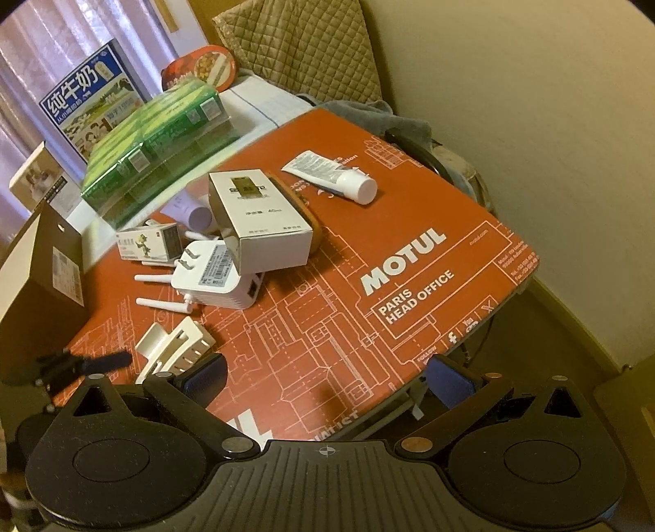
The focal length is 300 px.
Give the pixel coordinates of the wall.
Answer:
[533,122]

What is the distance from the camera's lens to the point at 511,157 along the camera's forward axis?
2.244ft

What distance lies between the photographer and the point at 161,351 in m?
0.245

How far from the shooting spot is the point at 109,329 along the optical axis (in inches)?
12.61

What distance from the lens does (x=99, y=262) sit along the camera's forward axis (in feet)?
1.319

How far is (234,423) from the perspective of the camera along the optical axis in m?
0.227

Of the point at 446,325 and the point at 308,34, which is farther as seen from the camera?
the point at 308,34

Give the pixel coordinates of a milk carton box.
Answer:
(86, 107)

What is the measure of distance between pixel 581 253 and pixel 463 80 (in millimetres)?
579

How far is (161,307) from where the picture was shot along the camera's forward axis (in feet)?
0.951

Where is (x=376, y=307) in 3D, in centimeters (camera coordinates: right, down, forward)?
(4.0, 2.1, 24.9)

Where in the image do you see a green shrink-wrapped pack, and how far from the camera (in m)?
[160,143], 0.374 m

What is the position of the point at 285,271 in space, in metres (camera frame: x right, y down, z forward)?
(-0.040, -0.010, 0.291)

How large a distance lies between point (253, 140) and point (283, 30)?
47.6 cm

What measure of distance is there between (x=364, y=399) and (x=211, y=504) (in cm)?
18.9

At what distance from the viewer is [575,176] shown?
0.530 meters

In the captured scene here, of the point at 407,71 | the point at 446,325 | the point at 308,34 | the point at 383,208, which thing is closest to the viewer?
the point at 446,325

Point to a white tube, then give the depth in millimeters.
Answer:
(331,175), 310 millimeters

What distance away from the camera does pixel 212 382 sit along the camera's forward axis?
10.7 cm

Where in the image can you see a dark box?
[36, 282]

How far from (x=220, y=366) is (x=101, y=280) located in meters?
0.400

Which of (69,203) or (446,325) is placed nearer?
(446,325)
